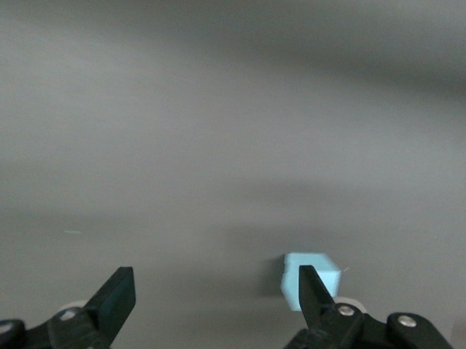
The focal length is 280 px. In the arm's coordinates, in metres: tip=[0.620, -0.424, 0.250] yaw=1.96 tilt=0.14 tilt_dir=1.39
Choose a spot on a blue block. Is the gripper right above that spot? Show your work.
Blue block: at (329, 272)
Where the gripper would land: (207, 192)
Gap right in the image ≈ 0.166 m
Gap up in the image ≈ -0.111 m
Image right, in the arm's axes = (cos(yaw), sin(yaw)) = (cos(1.96), sin(1.96)) = (-0.379, 0.925)
Image up, in the arm's axes = (-sin(yaw), cos(yaw)) = (-0.925, -0.379)
Move = gap right × image right + gap up × image up = 0.166 × (-0.379, 0.925) + (-0.111) × (-0.925, -0.379) = (0.040, 0.196) m
New position = tip + move = (0.620, -0.424) + (0.040, 0.196) = (0.660, -0.228) m
Distance to move = √(0.040² + 0.196²) = 0.200 m
Lined up (within 0.02 m)? 0.200 ≥ 0.02, so no
